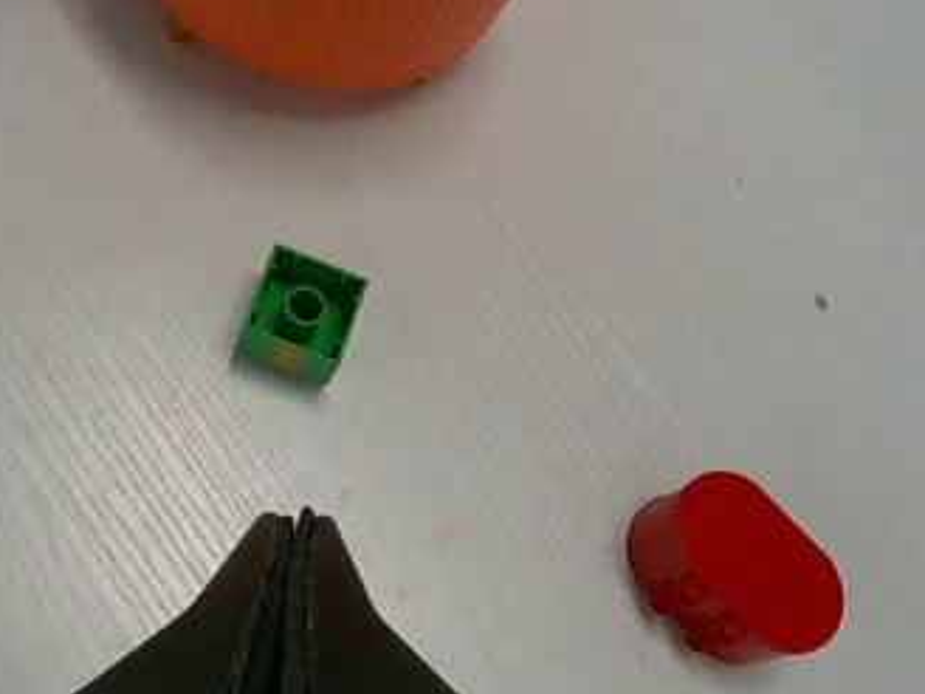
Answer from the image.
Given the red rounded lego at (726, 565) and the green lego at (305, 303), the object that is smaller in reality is the green lego.
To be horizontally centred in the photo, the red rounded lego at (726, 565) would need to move left.
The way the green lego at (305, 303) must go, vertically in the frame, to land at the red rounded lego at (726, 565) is down.
